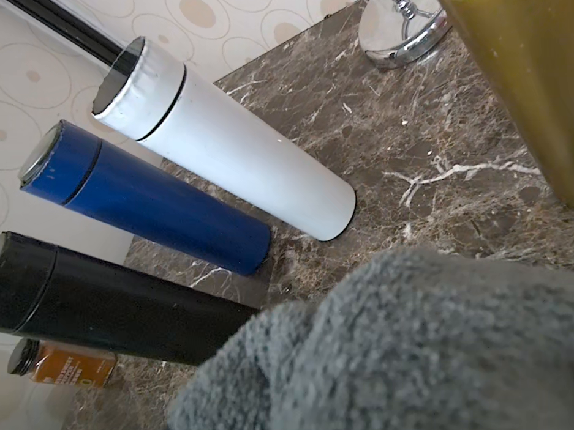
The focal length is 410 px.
3D dist the spot at pixel 201,16 to the spot at pixel 241,238 - 457 millimetres.
the spot at pixel 241,238 z distance from camera - 486 millimetres.
the spot at pixel 270,93 camera range - 665 millimetres.
the spot at pixel 211,123 depth value - 328 millimetres.
farther item, the spot at pixel 0,356 vs the spot at pixel 233,269 - The spot at pixel 0,356.
